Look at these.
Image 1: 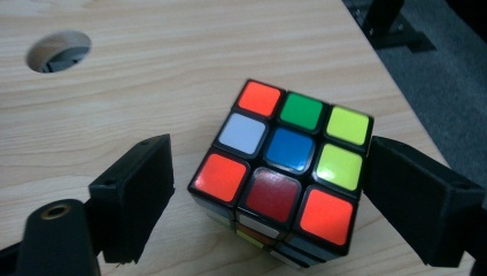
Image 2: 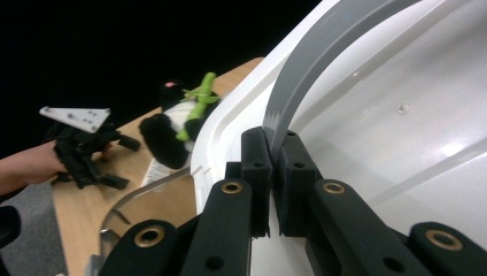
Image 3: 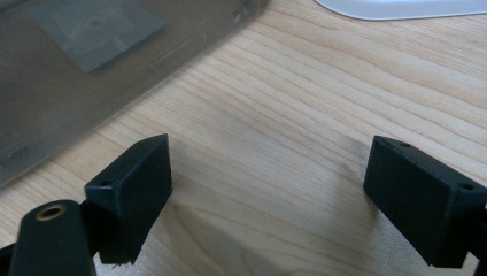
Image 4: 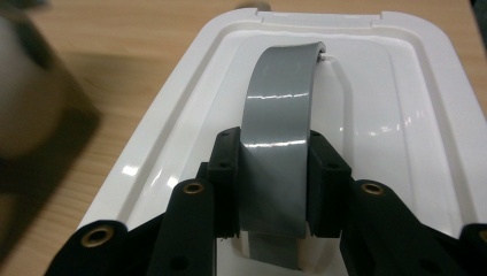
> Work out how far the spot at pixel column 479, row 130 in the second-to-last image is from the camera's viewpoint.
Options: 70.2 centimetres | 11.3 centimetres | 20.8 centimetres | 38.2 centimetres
11.3 centimetres
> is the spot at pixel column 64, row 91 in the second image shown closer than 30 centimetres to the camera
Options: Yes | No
No
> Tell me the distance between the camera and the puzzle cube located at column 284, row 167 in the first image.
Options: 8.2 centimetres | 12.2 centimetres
8.2 centimetres
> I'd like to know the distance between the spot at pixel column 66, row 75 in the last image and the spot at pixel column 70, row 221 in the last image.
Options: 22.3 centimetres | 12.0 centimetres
12.0 centimetres
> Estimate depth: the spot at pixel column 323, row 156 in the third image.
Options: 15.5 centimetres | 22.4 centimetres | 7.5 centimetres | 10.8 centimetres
10.8 centimetres
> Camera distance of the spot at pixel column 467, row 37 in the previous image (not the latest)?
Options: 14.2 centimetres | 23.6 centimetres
14.2 centimetres
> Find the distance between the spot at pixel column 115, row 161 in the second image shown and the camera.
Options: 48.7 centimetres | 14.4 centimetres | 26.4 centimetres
48.7 centimetres
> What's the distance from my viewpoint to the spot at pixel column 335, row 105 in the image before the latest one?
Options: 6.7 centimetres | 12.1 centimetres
12.1 centimetres
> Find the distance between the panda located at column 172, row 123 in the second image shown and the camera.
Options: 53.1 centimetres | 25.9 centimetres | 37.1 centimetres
37.1 centimetres
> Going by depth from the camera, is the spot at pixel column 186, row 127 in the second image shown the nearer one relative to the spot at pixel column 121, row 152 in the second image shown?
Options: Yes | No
Yes
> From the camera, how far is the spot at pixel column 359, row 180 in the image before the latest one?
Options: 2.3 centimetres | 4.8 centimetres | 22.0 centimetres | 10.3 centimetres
10.3 centimetres
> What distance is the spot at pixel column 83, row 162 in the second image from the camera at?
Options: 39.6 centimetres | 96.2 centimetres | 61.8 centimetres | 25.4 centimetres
39.6 centimetres
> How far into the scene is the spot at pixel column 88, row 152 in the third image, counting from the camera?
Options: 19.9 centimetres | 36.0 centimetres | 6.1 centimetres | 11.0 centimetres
11.0 centimetres
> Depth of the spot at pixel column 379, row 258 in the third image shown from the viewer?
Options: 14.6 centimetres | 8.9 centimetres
8.9 centimetres
